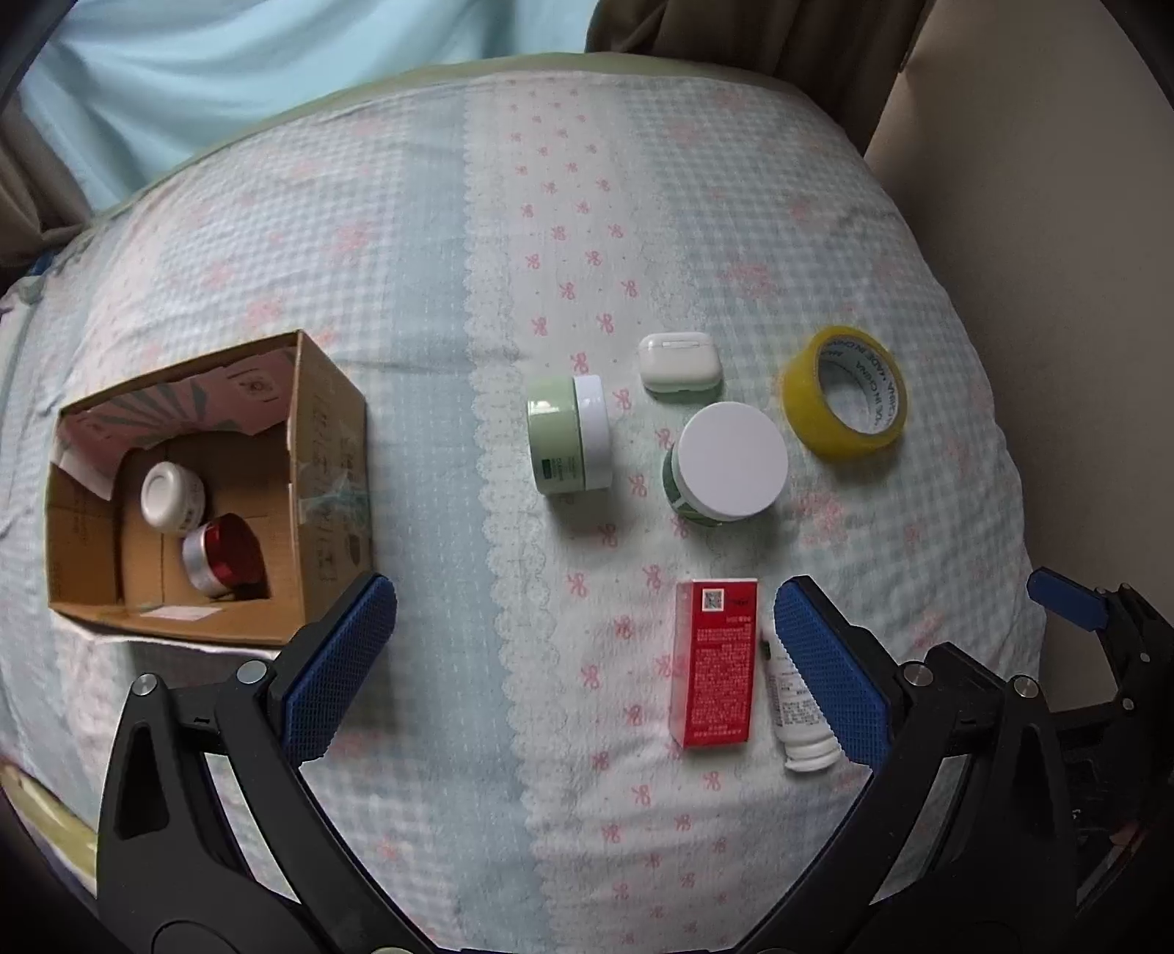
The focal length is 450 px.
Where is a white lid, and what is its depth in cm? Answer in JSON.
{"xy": [731, 452], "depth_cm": 24.7}
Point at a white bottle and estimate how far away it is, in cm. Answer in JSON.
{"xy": [800, 726], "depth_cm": 21.0}
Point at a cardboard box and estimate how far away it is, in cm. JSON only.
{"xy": [715, 641], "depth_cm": 23.1}
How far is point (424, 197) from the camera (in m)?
0.352
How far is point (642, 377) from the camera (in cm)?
30.5
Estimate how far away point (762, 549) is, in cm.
28.3
